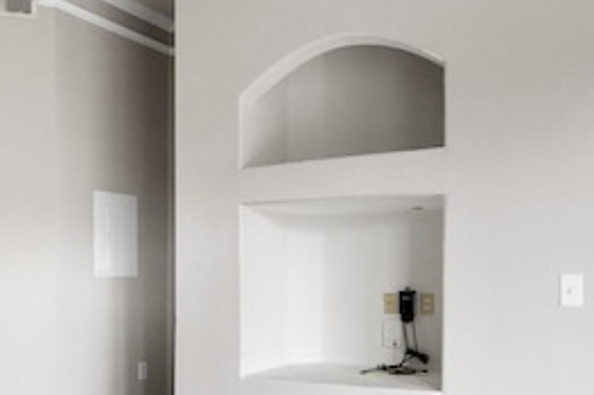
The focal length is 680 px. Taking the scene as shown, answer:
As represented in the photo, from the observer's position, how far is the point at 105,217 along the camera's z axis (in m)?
4.48

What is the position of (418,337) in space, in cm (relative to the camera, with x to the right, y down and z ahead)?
(64, 74, 352)

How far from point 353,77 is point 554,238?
1.51 metres

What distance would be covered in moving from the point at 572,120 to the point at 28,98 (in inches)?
121

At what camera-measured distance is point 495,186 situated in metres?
2.70

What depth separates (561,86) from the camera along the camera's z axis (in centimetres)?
261

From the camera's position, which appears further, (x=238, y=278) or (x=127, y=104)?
(x=127, y=104)

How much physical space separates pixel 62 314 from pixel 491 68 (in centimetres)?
286

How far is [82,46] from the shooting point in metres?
4.44

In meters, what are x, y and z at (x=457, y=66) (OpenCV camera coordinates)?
(0.65, -0.52, 2.83)

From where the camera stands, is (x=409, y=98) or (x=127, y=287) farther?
(x=127, y=287)

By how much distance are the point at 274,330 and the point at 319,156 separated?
951 millimetres

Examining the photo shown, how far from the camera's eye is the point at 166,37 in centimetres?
516

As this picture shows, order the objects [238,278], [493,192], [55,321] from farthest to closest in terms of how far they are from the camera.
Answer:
[55,321]
[238,278]
[493,192]

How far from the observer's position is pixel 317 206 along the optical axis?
3341 mm

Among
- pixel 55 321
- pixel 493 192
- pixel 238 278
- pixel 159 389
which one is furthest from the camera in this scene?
pixel 159 389

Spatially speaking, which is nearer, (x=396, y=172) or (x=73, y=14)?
(x=396, y=172)

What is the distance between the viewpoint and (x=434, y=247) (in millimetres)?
3493

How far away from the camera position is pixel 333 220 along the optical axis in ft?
12.4

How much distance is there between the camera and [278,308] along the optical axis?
3603 millimetres

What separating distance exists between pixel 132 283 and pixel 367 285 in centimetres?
179

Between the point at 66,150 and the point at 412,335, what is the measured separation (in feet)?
7.75

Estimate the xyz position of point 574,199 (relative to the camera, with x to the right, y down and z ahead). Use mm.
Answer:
(1034, 16, 2540)
